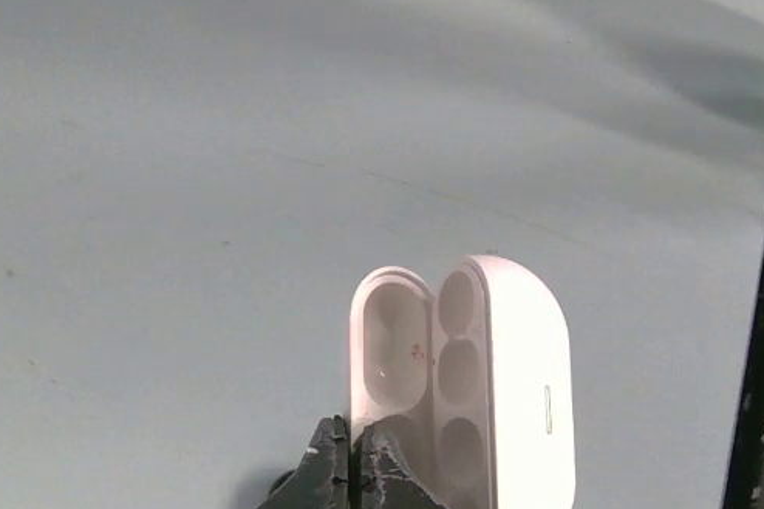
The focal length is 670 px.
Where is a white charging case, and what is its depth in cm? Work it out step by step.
Pixel: (460, 353)
Edges: (351, 412), (572, 403)
Size in the image = sqrt((572 - 351)^2 + (412 - 403)^2) = 221 px
Real size: about 4.7 cm
Depth = focal length * real size / size in the image = 670 * 4.7 / 221 = 14.2 cm
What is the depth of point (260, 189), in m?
0.425
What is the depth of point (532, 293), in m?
0.142
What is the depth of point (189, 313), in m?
0.399
